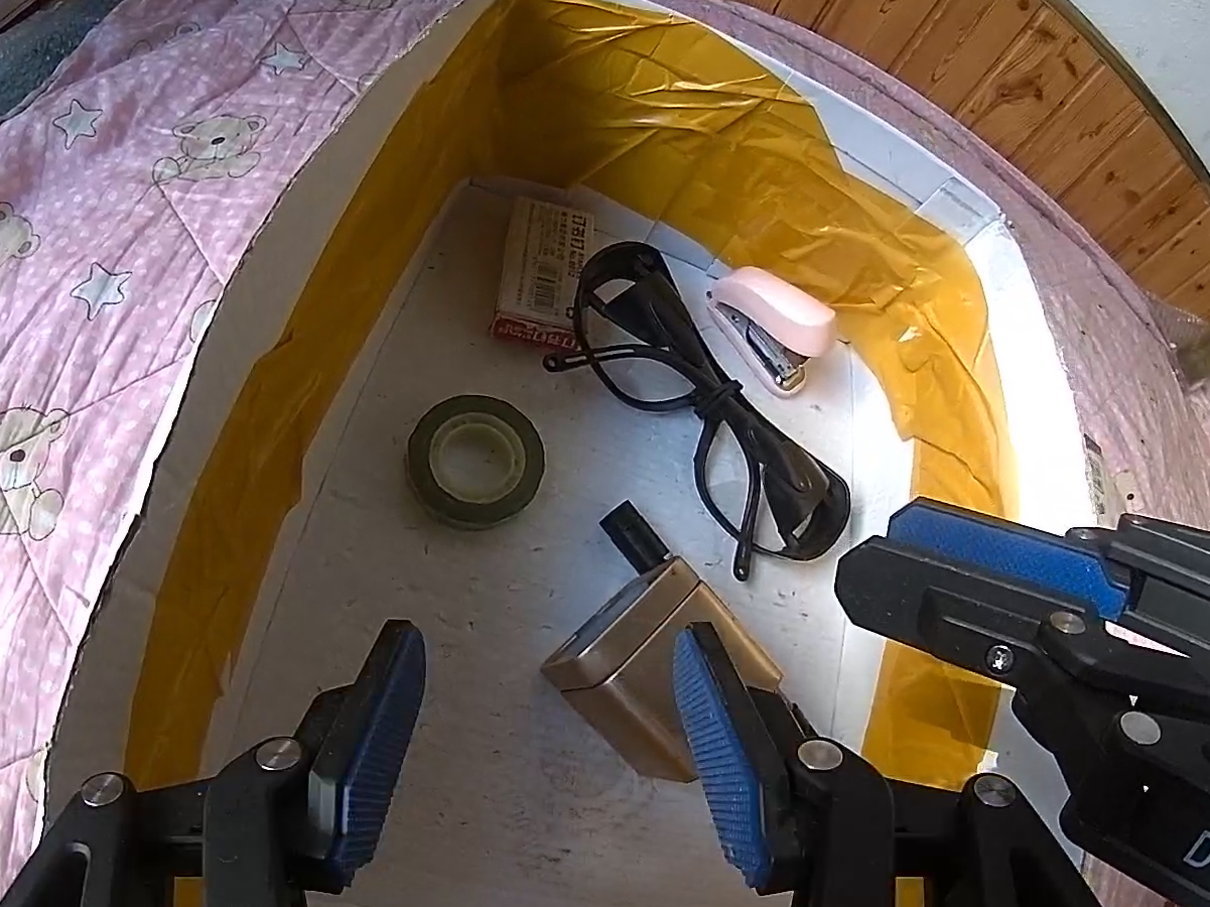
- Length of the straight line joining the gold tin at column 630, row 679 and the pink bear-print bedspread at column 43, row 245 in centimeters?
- 30.2 cm
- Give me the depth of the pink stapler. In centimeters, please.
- 24.0 cm
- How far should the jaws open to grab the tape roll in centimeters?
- 4.7 cm
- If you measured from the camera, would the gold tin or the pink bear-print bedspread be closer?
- the gold tin
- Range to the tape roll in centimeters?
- 21.1 cm
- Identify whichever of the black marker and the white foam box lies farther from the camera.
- the black marker
